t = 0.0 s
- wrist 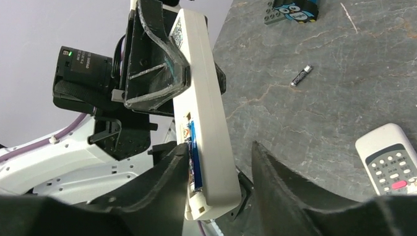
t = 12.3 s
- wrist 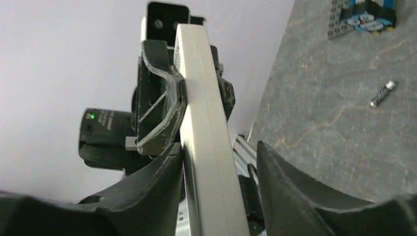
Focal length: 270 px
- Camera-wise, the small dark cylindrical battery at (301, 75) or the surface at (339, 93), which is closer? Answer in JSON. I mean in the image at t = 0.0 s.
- {"result": "surface at (339, 93)"}
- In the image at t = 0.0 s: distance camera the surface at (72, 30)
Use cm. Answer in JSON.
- {"result_cm": 61.6}
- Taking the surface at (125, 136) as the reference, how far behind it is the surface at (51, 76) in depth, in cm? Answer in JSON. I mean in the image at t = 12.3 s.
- {"result_cm": 31.9}
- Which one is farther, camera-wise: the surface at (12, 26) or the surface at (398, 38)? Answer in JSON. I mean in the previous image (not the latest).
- {"result": "surface at (12, 26)"}
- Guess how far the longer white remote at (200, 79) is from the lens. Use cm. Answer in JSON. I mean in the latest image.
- {"result_cm": 14.5}
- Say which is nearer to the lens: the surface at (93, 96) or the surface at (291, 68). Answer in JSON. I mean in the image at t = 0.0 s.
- {"result": "surface at (93, 96)"}
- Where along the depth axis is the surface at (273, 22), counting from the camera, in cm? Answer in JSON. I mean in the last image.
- {"result_cm": 68.6}
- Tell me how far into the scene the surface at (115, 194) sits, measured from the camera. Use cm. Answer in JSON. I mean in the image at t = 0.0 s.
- {"result_cm": 7.9}
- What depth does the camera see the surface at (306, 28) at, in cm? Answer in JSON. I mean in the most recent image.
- {"result_cm": 57.3}
